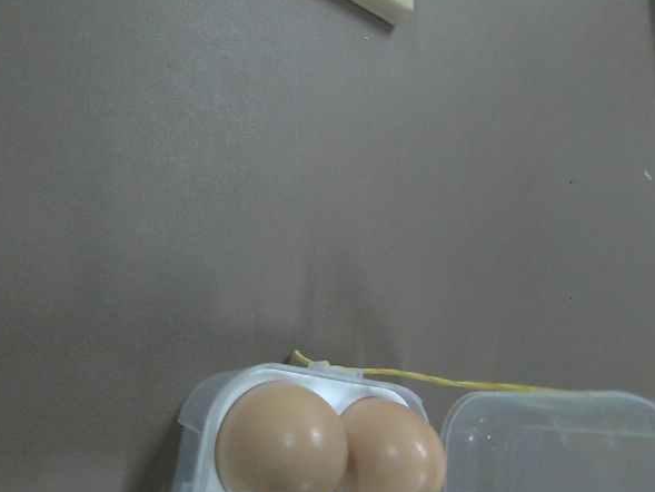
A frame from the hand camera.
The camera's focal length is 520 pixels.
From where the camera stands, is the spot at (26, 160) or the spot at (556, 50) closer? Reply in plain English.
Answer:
In this photo, of the spot at (26, 160) and the spot at (556, 50), the one closer to the camera is the spot at (26, 160).
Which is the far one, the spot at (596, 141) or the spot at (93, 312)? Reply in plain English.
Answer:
Out of the spot at (596, 141) and the spot at (93, 312), the one further from the camera is the spot at (596, 141).
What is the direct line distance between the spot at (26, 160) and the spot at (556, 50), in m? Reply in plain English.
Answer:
The direct distance between the spot at (26, 160) and the spot at (556, 50) works out to 0.42 metres.
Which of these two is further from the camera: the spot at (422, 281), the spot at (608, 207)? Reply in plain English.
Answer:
Given the spot at (422, 281) and the spot at (608, 207), the farther one from the lens is the spot at (608, 207).
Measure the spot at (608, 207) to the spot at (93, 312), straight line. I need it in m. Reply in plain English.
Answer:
Between the spot at (608, 207) and the spot at (93, 312), the distance is 0.42 metres.
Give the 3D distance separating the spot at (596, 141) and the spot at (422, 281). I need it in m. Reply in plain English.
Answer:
Between the spot at (596, 141) and the spot at (422, 281), the distance is 0.27 metres.
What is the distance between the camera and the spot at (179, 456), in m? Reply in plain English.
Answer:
The distance between the lens and the spot at (179, 456) is 0.19 metres.
